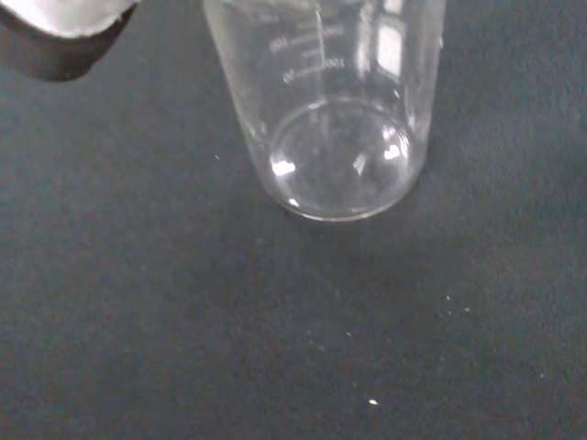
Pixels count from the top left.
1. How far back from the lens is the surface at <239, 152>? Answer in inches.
approx. 8.6 inches
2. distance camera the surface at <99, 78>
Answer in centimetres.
approx. 24.9 centimetres
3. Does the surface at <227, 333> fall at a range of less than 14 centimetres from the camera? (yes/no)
no
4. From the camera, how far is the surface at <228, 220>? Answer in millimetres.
approx. 202 millimetres
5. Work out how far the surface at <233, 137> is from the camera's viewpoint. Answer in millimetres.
approx. 223 millimetres
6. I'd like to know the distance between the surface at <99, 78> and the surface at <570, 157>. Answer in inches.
approx. 7.6 inches
